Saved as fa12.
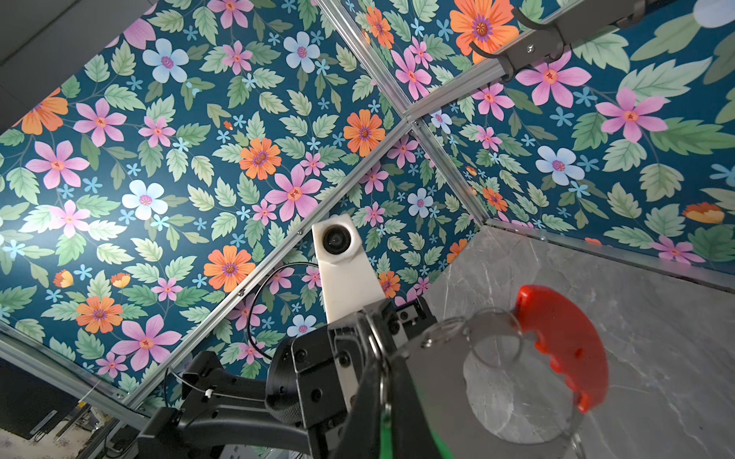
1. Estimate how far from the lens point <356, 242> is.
201 mm
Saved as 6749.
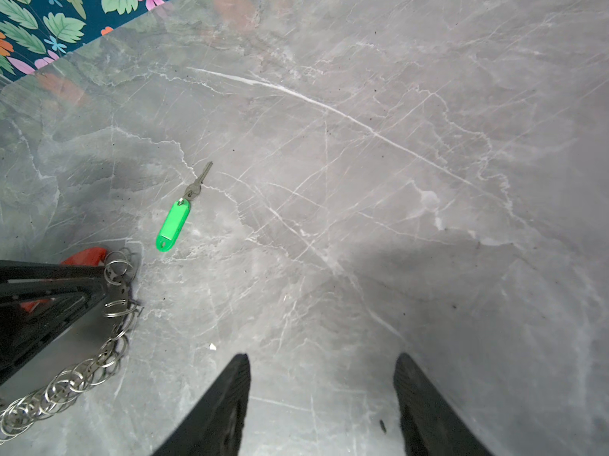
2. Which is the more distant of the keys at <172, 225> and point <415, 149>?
the keys at <172, 225>
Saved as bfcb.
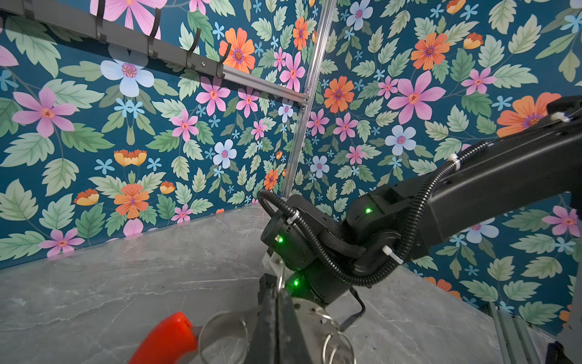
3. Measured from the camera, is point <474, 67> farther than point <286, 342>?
yes
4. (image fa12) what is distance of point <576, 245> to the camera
554 mm
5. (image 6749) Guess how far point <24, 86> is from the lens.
534 mm
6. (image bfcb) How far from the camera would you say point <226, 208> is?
722 mm
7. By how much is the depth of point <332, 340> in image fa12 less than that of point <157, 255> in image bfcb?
283 mm
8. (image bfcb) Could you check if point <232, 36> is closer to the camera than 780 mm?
yes
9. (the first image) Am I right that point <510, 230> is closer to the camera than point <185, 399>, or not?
no
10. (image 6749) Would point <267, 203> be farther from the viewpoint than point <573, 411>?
yes
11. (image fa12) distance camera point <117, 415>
628 mm
